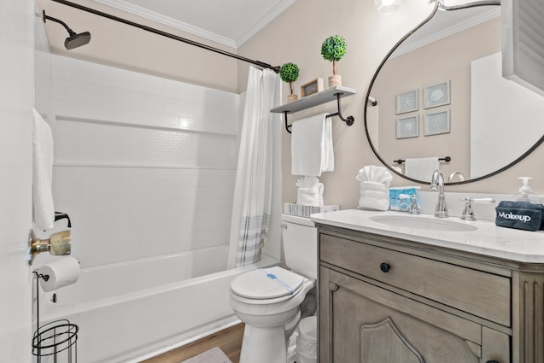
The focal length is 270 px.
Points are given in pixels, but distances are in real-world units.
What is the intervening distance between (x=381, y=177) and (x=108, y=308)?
1.69 metres

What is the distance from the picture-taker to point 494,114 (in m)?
1.12

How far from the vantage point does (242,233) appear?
218cm

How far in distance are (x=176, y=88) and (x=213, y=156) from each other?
0.75 m

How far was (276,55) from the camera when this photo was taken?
2.41 meters

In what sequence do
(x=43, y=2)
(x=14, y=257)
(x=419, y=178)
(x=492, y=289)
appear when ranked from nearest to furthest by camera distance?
(x=14, y=257), (x=492, y=289), (x=419, y=178), (x=43, y=2)

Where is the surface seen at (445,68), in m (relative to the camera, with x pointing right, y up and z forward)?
(0.82, 0.53, 1.26)

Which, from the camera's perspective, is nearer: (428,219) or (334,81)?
(428,219)

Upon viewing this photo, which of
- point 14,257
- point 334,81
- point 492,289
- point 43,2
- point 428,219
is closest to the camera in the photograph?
point 14,257

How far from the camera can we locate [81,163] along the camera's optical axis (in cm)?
213

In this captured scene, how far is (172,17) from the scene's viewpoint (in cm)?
253

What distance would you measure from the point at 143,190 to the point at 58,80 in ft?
3.43

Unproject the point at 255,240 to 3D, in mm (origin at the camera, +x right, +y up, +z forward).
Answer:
(-137, -495, 2240)

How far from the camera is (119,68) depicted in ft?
7.55

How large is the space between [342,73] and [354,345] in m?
1.55

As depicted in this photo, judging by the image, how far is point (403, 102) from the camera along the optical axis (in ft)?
4.66

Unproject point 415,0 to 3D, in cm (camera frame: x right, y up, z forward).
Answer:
(74, 94, 138)

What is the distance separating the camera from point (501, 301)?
657 millimetres

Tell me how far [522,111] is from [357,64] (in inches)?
35.1

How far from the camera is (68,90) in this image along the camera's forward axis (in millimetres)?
2066

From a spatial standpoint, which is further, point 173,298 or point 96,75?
point 96,75

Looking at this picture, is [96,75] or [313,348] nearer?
[313,348]

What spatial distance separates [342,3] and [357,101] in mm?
689
